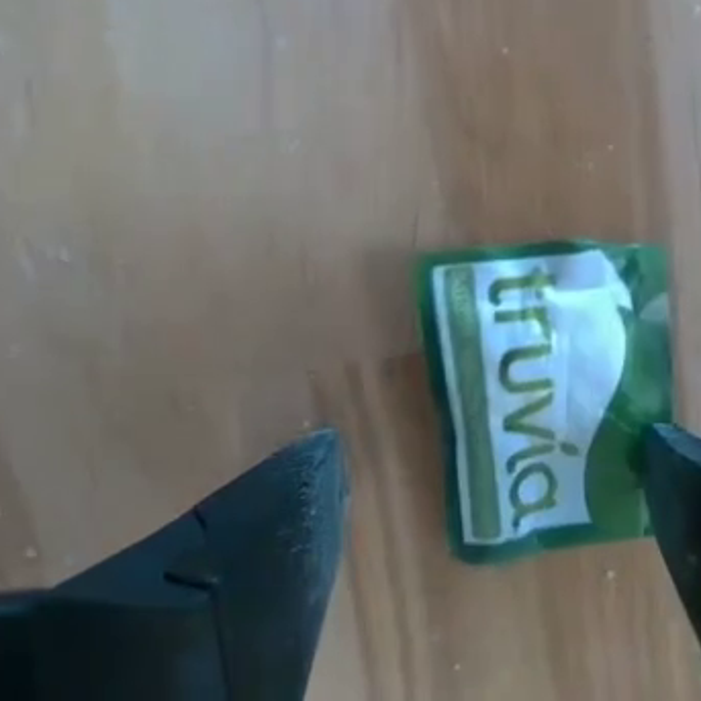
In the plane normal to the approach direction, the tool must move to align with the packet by 5mm to the right and 12mm up.
